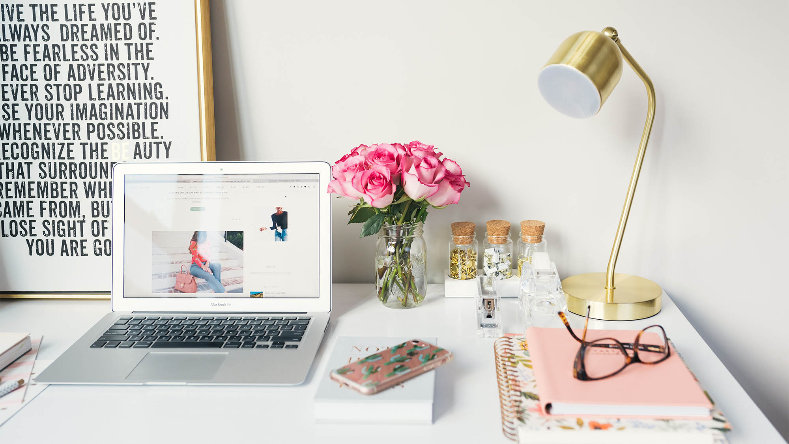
**Need to know how long the gold desk lamp is before moving on. In centimetres, please. Use a full sentence.**
In real life, the gold desk lamp is about 36.6 centimetres long.

**If I drew a straight line from the pink roses bouquet at column 397, row 207 to the gold desk lamp at column 577, row 100, how long would it be (centimetres)? Use a full sentence.**
Going straight from the pink roses bouquet at column 397, row 207 to the gold desk lamp at column 577, row 100 covers 28.0 centimetres.

**Counting whichever dimension is longest, which is bigger, the smartphone or the laptop keyboard? Use a full sentence.**
Of the two objects, the smartphone and the laptop keyboard, the larger is the laptop keyboard.

**Width across the macbook air laptop, please. In centimetres, please. Use a full sentence.**
The true width of the macbook air laptop is 38.6 centimetres.

**Actual length of the pink roses bouquet at column 397, row 207, please. In centimetres, please. Use a full sentence.**
In the real world, the longest dimension of the pink roses bouquet at column 397, row 207 is about 22.4 centimetres.

